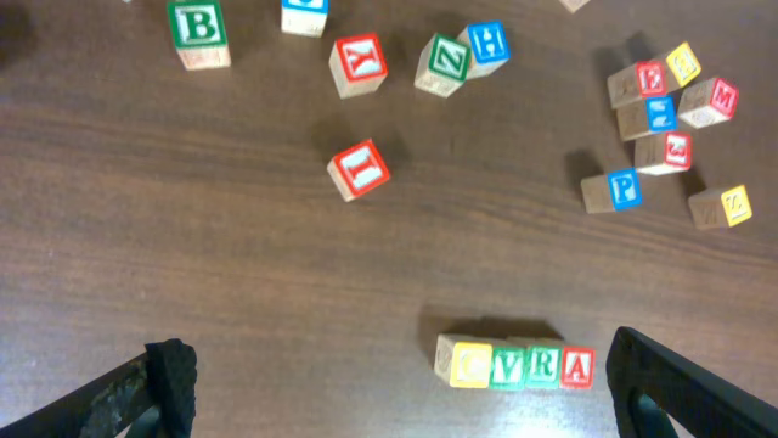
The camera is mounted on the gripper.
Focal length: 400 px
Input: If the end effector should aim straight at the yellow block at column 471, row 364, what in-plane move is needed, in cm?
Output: 5.8 centimetres right, 14.2 centimetres down
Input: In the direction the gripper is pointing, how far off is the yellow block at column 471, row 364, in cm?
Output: 13.5 centimetres
